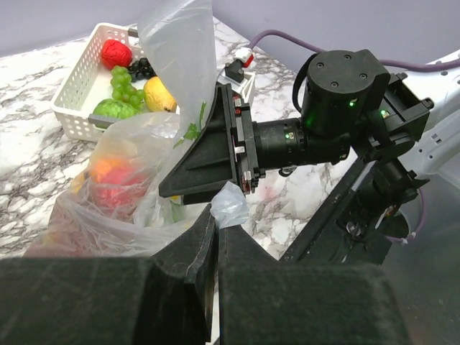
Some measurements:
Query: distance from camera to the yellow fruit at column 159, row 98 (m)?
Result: 0.565 m from the camera.
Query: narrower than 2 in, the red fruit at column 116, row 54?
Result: no
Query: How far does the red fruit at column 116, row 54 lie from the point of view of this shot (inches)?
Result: Around 24.2 in.
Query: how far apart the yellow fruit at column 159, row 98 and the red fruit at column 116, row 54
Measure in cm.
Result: That's roughly 16.4 cm.
